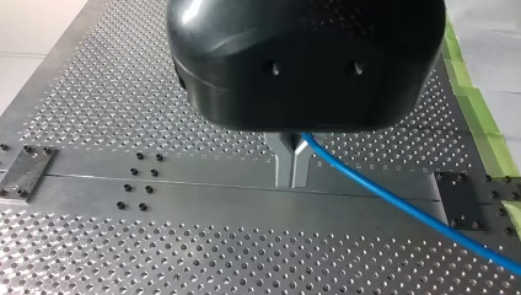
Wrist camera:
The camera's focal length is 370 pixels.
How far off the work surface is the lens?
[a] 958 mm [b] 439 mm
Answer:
[b]
